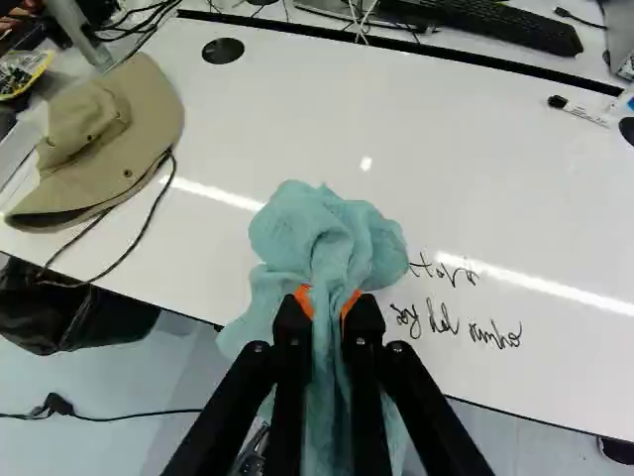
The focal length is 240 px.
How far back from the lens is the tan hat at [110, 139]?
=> 356 mm.
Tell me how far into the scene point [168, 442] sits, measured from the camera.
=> 871 mm.
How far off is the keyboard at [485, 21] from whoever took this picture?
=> 476 mm.
